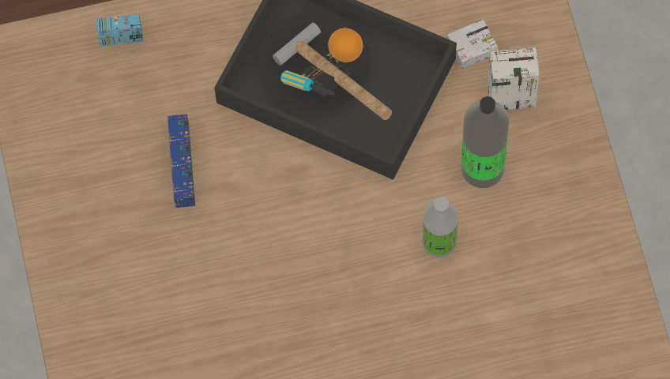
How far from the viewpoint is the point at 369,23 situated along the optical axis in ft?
18.696

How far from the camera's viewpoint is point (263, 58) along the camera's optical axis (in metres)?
5.664

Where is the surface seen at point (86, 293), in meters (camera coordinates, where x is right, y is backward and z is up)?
(-0.494, -5.496, -0.207)

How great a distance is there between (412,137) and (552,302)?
442 millimetres

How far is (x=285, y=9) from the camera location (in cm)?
573.2

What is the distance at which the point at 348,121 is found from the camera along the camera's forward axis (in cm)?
562.8

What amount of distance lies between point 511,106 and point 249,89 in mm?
537

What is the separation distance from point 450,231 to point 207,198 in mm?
517

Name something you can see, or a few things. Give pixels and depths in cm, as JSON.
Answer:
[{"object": "box", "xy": [181, 160], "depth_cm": 555.5}, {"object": "hammer", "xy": [329, 69], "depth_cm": 560.6}]

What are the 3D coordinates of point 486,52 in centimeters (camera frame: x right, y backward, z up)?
(30.9, -565.4, 28.0)

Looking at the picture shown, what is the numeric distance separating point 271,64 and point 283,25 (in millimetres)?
88

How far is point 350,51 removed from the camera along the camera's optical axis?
5578 mm

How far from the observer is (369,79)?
223.03 inches

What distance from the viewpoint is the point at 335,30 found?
5.697m

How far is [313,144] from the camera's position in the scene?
18.400 feet
